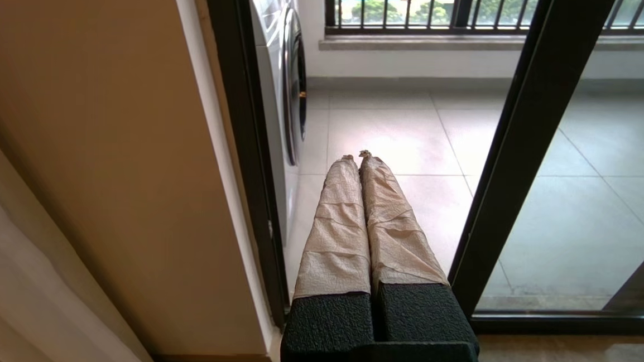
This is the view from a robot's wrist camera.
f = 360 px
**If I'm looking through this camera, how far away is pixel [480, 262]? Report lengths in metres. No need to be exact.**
About 0.78 m

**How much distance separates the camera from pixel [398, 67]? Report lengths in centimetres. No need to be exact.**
About 217 cm

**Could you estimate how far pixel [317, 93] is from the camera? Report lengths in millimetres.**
About 2179 mm

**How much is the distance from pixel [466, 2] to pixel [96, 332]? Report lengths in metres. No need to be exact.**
About 2.24 m

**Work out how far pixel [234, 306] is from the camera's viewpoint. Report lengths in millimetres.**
About 768 mm

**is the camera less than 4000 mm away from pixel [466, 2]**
Yes

